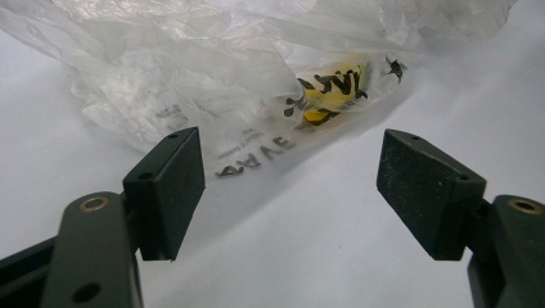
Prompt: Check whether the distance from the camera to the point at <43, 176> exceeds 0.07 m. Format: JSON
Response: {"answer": true}

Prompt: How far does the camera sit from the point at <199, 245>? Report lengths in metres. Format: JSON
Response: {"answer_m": 0.151}

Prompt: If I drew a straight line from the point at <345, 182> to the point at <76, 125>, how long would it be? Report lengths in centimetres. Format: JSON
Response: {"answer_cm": 18.4}

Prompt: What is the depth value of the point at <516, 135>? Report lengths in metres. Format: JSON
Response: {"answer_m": 0.239}

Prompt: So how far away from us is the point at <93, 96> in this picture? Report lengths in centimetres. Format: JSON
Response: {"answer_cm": 19.5}

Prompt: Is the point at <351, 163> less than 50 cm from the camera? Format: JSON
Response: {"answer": true}

